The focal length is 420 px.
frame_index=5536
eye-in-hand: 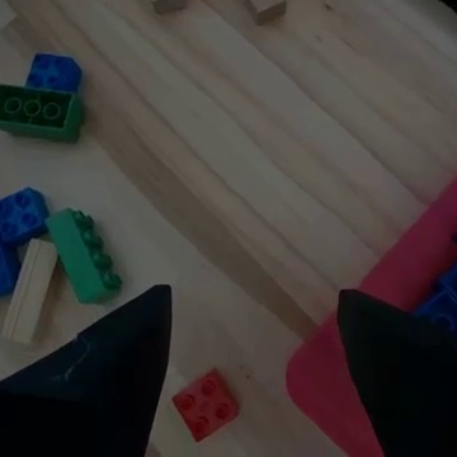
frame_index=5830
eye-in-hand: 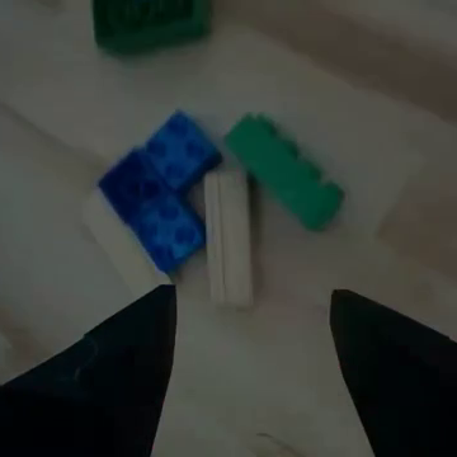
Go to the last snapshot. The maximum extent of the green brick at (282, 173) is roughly 6.5 cm.
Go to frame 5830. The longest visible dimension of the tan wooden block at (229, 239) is 7.5 cm.
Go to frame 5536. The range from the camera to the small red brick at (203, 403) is 26.3 cm.
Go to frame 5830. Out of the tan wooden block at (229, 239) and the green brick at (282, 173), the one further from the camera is the tan wooden block.
